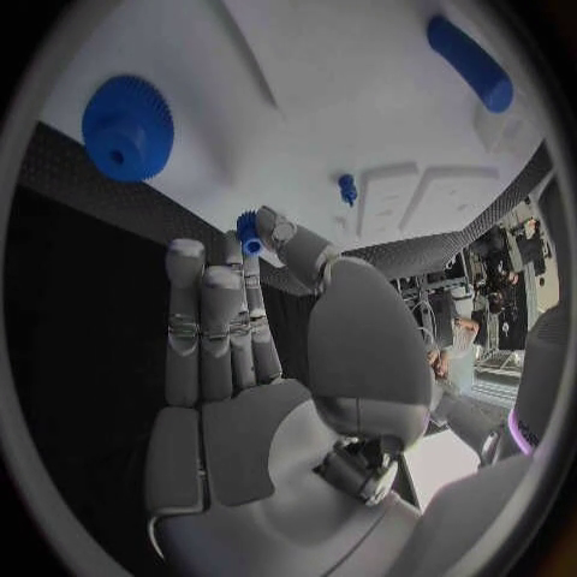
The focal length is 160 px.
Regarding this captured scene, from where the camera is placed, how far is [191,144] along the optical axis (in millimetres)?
81

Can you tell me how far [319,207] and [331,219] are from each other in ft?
0.10

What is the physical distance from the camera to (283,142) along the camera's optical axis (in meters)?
0.09

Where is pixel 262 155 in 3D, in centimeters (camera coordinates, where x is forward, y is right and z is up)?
(10.0, -1.5, 7.5)

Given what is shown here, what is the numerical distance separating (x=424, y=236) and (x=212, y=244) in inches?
14.24

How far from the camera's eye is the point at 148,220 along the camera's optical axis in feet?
0.46

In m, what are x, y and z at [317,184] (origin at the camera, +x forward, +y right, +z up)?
(0.130, 0.030, 0.073)

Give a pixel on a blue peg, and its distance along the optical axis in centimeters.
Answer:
(346, 188), 11.9 centimeters

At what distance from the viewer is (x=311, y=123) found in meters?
0.08

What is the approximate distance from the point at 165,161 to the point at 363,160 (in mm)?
137

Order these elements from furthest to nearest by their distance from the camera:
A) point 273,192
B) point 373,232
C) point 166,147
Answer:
point 373,232 → point 273,192 → point 166,147

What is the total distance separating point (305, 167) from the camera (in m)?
0.11

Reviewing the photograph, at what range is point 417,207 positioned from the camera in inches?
5.75

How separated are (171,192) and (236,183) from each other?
0.06 metres

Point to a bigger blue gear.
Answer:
(128,126)

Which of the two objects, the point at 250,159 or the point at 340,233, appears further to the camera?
the point at 340,233

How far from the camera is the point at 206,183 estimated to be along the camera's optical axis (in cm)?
11.5

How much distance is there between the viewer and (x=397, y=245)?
274mm
